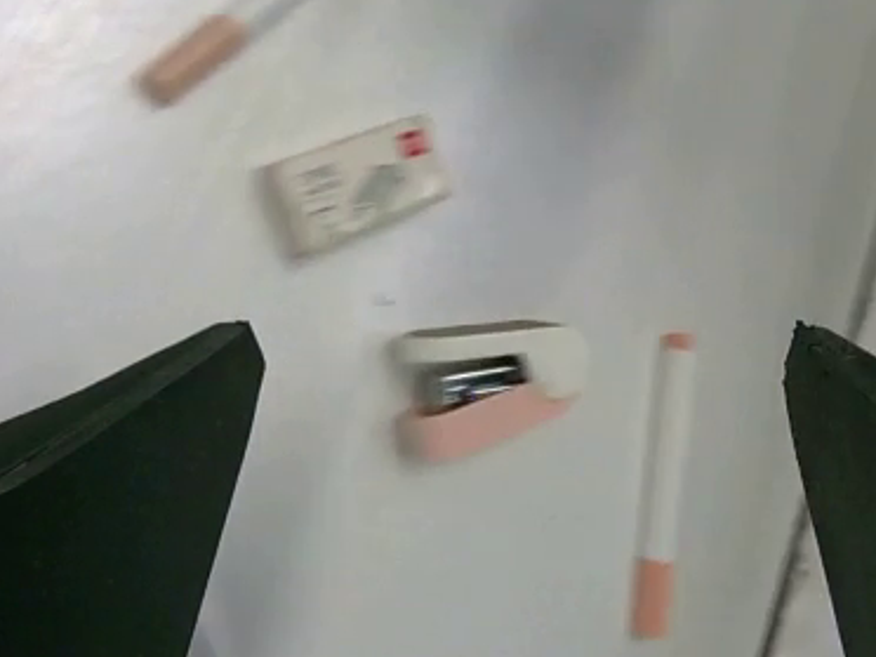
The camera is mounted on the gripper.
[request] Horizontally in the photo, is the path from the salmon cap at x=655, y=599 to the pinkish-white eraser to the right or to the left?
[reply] Left
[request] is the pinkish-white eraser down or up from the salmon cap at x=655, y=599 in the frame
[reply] Up
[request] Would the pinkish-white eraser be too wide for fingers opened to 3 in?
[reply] No
